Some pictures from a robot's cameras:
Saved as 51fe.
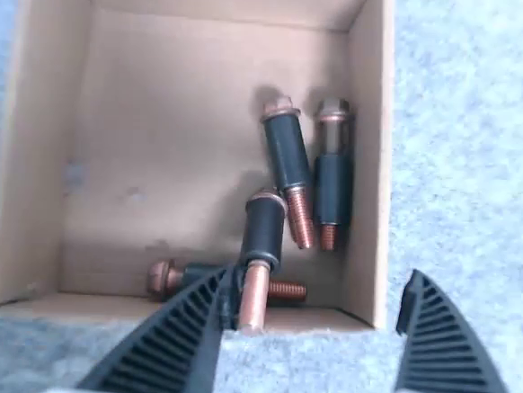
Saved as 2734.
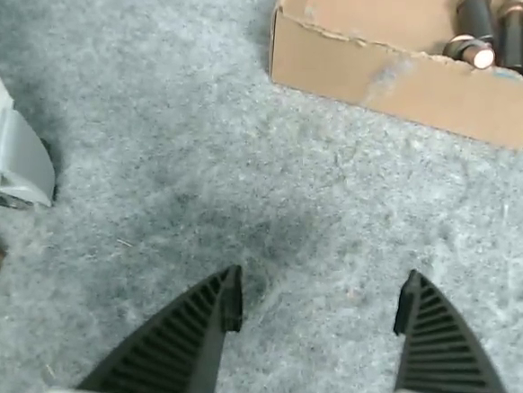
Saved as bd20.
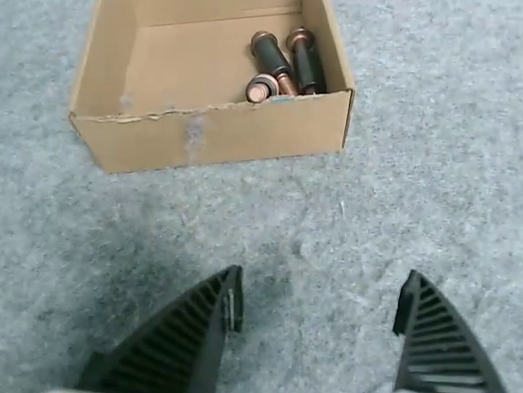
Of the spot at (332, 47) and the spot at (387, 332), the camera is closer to the spot at (387, 332).
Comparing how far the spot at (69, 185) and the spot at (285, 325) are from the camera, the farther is the spot at (69, 185).
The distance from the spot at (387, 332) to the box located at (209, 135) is 14cm.
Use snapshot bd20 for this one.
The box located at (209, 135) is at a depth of 23cm.
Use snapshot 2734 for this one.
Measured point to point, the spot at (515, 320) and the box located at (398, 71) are 13cm apart.
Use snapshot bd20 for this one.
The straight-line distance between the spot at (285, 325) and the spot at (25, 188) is 18cm.
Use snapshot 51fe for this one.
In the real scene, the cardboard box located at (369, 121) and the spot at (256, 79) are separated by 7cm, point to point.
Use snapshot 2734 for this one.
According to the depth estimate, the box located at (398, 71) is 20cm from the camera.
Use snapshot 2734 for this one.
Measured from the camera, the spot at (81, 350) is 17cm away.
